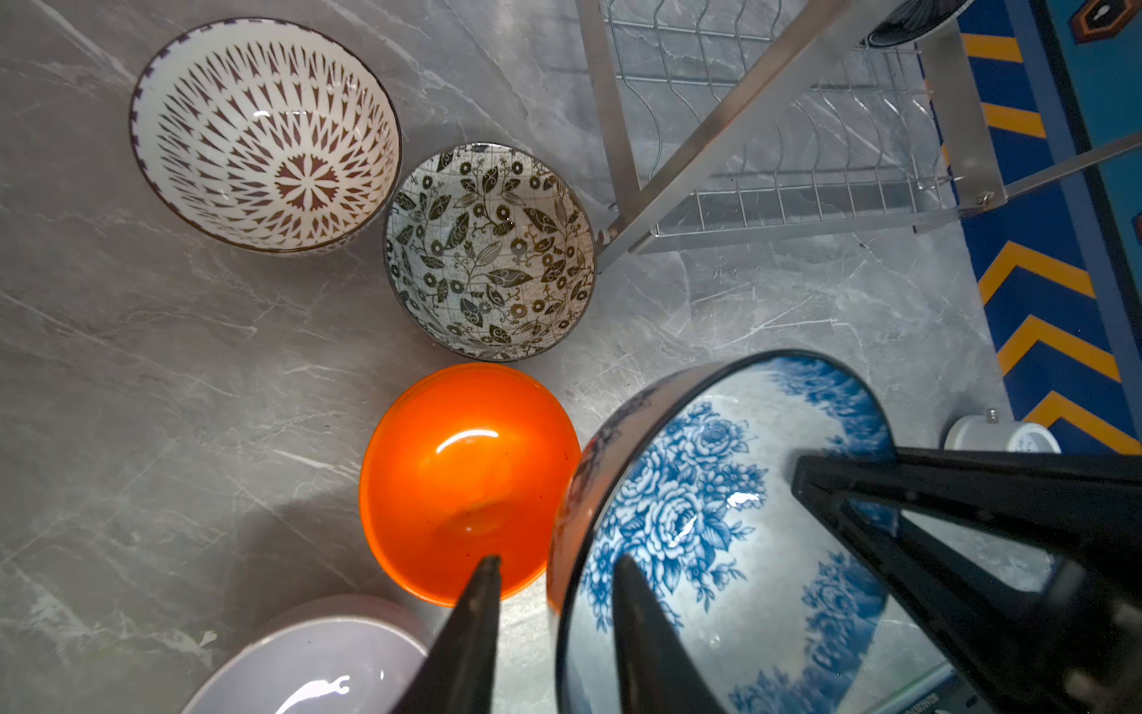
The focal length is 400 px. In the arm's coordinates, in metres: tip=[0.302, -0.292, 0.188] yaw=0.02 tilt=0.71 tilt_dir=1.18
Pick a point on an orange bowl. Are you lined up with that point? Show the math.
Orange bowl: at (463, 476)
Where the gripper would land, going straight down: (559, 577)
Offset right in the picture: about -0.007 m
Offset up in the picture: about 0.005 m
Picture right, in the arm's axes = (cos(yaw), sin(yaw)) = (cos(0.02), sin(0.02)) = (1.000, 0.020)
Picture up, in the arm's axes = (-sin(yaw), cos(yaw)) = (-0.020, 1.000)
Move = offset right * picture right + offset up * picture up = -0.007 * (1.000, 0.020) + 0.005 * (-0.020, 1.000) = (-0.007, 0.005) m
Goal = tip + move = (0.302, -0.292) + (-0.007, 0.005) = (0.295, -0.287) m
Length of the move = sqrt((-0.007)^2 + 0.005^2) = 0.009 m
Lined up (within 0.02 m)? 0.009 < 0.02, so yes
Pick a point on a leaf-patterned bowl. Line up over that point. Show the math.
Leaf-patterned bowl: at (488, 253)
Where the gripper would land, going straight down: (559, 577)
Offset right in the picture: about 0.004 m
Offset up in the picture: about 0.139 m
Picture right, in the arm's axes = (cos(yaw), sin(yaw)) = (cos(0.02), sin(0.02)) = (1.000, 0.020)
Picture up, in the arm's axes = (-sin(yaw), cos(yaw)) = (-0.020, 1.000)
Move = offset right * picture right + offset up * picture up = 0.004 * (1.000, 0.020) + 0.139 * (-0.020, 1.000) = (0.001, 0.139) m
Goal = tip + move = (0.302, -0.292) + (0.001, 0.139) = (0.303, -0.153) m
Length of the move = sqrt(0.001^2 + 0.139^2) = 0.139 m
Lined up to begin with (within 0.02 m)? 0.139 >= 0.02, so no
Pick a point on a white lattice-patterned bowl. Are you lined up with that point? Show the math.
White lattice-patterned bowl: at (265, 135)
Where the gripper would land, going straight down: (559, 577)
Offset right in the picture: about -0.125 m
Offset up in the picture: about 0.186 m
Picture right, in the arm's axes = (cos(yaw), sin(yaw)) = (cos(0.02), sin(0.02)) = (1.000, 0.020)
Picture up, in the arm's axes = (-sin(yaw), cos(yaw)) = (-0.020, 1.000)
Move = offset right * picture right + offset up * picture up = -0.125 * (1.000, 0.020) + 0.186 * (-0.020, 1.000) = (-0.129, 0.183) m
Goal = tip + move = (0.302, -0.292) + (-0.129, 0.183) = (0.173, -0.109) m
Length of the move = sqrt((-0.129)^2 + 0.183^2) = 0.224 m
Lined up (within 0.02 m)? 0.224 >= 0.02, so no
